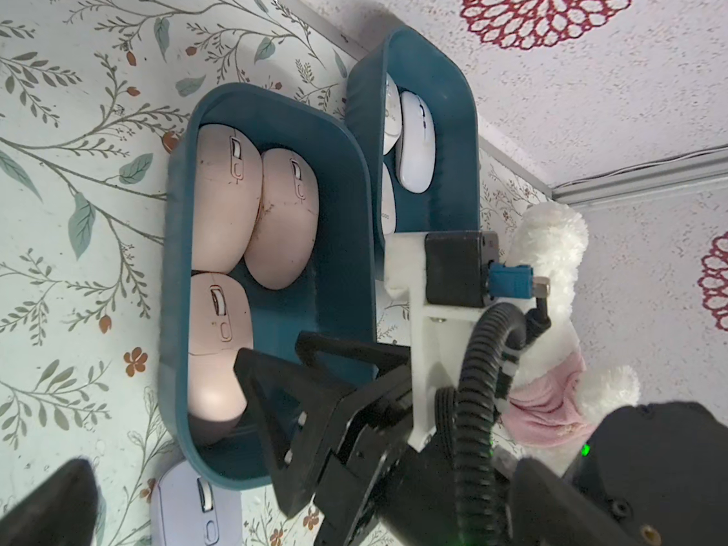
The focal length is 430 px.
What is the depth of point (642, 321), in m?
0.708
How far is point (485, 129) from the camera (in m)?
0.659
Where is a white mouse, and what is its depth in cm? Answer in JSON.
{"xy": [414, 148], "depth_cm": 49.2}
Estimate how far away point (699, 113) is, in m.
0.587
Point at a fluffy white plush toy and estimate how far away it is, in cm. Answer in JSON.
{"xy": [561, 398], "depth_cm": 46.5}
